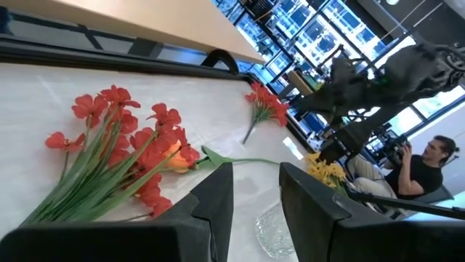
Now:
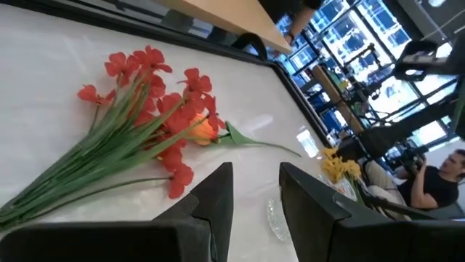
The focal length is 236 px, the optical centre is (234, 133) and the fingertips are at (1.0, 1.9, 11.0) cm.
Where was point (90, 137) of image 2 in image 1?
[61, 187]
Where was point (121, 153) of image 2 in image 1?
[96, 198]
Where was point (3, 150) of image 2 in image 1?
out of view
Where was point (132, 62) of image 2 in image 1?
[100, 102]
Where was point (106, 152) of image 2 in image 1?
[79, 200]
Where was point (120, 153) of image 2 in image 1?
[94, 198]
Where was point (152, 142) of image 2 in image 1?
[127, 181]
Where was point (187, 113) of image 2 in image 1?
[160, 146]
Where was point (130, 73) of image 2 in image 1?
[99, 113]
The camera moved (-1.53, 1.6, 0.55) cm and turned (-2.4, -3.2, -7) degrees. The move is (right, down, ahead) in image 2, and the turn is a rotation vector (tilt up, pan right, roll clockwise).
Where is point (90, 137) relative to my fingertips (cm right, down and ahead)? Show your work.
Match in image 1: (61, 187)
Lens distortion: small
With the camera's turn undone = (61, 187) rotated by (2.4, 3.2, 7) degrees = (77, 155)
Parallax in y = 155 - 137 = 18 px
Pixels from centre = 155 - 133 = 22 px
Depth = (focal length * move down - pixels from centre * move ahead) / parallax = (236 * 1.6 - 22 * 0.55) / 18 = (377.6 - 12.1) / 18 = 365.5 / 18 = 20.3 cm
Right of the camera = (x - centre x) * depth / focal length = (90 - 234) * 20.3 / 236 = -12.4 cm
Down from the camera = (y - centre y) * depth / focal length = (137 - 133) * 20.3 / 236 = 0.3 cm
Offset = (right, down, depth) - fingertips = (-12.4, 0.3, 20.3) - (1.0, 1.9, 11.0) = (-13.4, -1.6, 9.3) cm
Would closing now pinch that exact spot? no
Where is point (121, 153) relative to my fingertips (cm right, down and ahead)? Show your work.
Match in image 1: (96, 198)
Lens distortion: small
With the camera's turn undone = (96, 198) rotated by (2.4, 3.2, 7) degrees = (108, 170)
Parallax in y = 170 - 153 = 17 px
Pixels from centre = 170 - 133 = 37 px
Depth = (focal length * move down - pixels from centre * move ahead) / parallax = (236 * 1.6 - 37 * 0.55) / 17 = (377.6 - 20.35) / 17 = 357.25 / 17 = 21.0 cm
Right of the camera = (x - centre x) * depth / focal length = (121 - 234) * 21.0 / 236 = -10.1 cm
Down from the camera = (y - centre y) * depth / focal length = (153 - 133) * 21.0 / 236 = 1.8 cm
Offset = (right, down, depth) - fingertips = (-10.1, 1.8, 21.0) - (1.0, 1.9, 11.0) = (-11.1, -0.1, 10.0) cm
Would closing now pinch that exact spot? no
